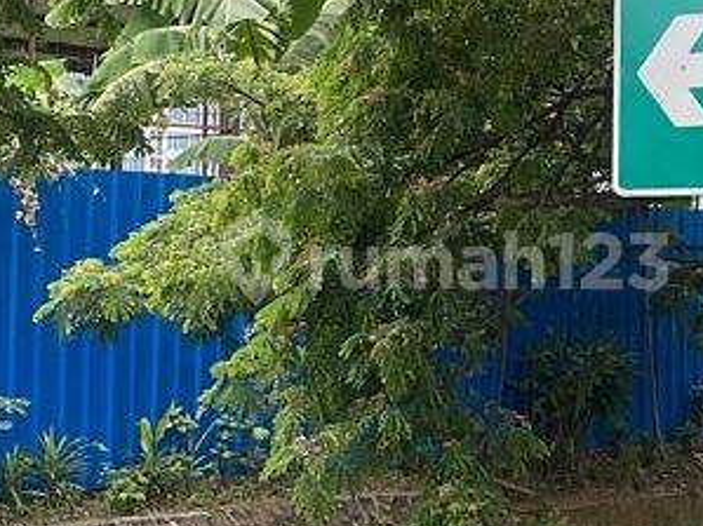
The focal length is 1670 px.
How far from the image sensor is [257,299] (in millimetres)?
6841

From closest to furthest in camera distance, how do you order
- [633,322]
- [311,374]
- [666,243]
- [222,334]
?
[311,374]
[222,334]
[666,243]
[633,322]

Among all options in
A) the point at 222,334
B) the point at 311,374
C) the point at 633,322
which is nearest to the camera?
the point at 311,374

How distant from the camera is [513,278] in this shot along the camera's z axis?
709 cm

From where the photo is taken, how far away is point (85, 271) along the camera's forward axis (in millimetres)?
8352

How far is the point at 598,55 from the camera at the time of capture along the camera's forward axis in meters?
7.30

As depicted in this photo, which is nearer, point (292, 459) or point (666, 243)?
point (292, 459)

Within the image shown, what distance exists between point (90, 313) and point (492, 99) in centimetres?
264

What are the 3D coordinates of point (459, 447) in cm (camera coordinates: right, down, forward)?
(40, 69, 619)

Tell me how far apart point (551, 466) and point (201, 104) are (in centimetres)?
400

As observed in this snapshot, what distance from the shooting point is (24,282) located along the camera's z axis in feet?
31.8

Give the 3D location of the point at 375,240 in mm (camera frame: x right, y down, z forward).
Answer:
(93, -87, 6528)

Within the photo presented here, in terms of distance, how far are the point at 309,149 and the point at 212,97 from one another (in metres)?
2.13

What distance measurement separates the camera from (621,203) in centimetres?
713

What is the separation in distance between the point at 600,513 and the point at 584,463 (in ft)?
2.40

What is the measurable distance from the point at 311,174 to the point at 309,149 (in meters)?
0.23

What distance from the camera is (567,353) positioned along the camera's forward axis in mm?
11606

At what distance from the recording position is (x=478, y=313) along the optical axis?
266 inches

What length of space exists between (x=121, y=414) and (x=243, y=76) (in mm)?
2567

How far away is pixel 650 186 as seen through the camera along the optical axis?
3743 millimetres

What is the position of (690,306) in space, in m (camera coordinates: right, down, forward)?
(2.29, 0.30, 11.19)

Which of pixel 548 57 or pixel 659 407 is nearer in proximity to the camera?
pixel 548 57
